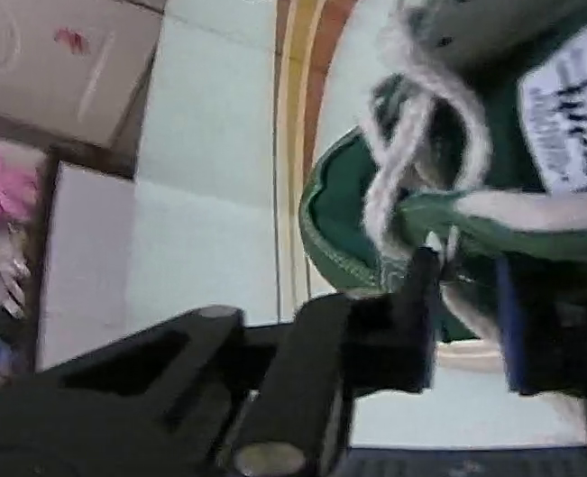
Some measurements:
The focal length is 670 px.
- What distance separates the point at <194, 4> from the point at <15, 57>? Use m. Answer in a sentence.
- Measured point to point, the point at <194, 4> and the point at <15, 57> are 2.37 m apart.
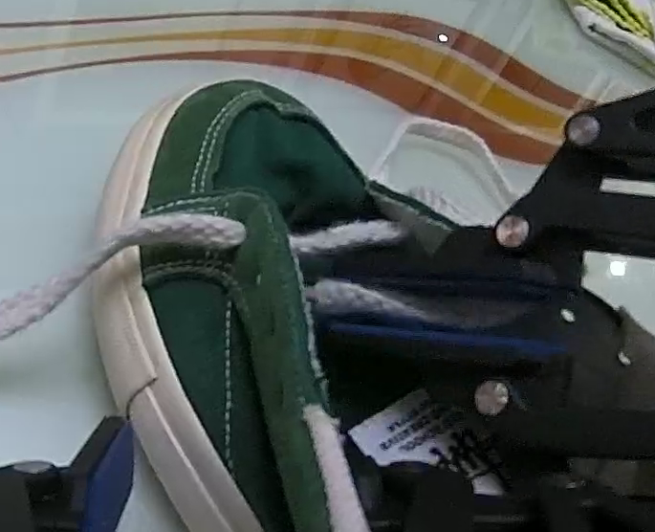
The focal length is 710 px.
- What distance separates the point at <75, 339> from the point at <268, 482>? Use m. Answer in a sentence.
- Measured point to point, the point at <75, 339> and the point at <268, 482> are 0.08 m apart.
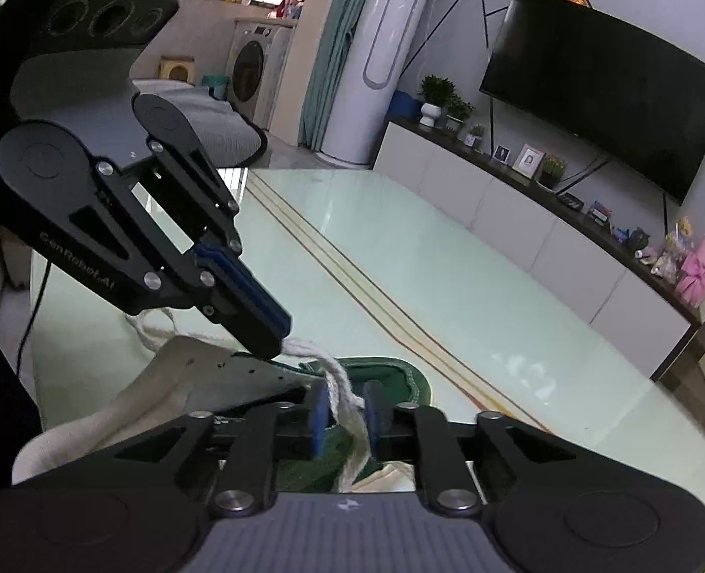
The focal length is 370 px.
- What distance separates the point at <563, 97> from the point at <312, 64>? Use m. Answer in a sentence.
- Measured point to point, the point at <563, 97> and the point at <312, 64> are 1.57 m apart.
